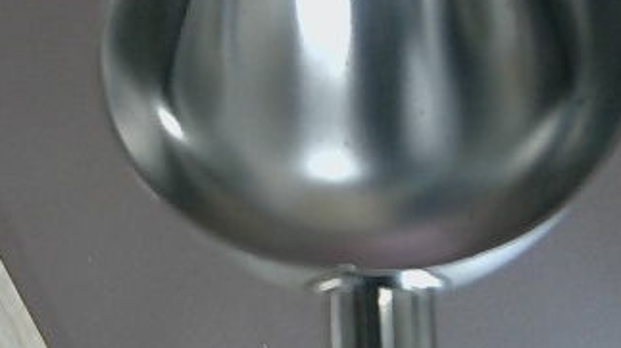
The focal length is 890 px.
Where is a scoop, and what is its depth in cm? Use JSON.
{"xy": [370, 60], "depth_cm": 14.1}
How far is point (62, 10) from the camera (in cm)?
35.6
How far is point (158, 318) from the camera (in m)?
0.403
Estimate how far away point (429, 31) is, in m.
0.142
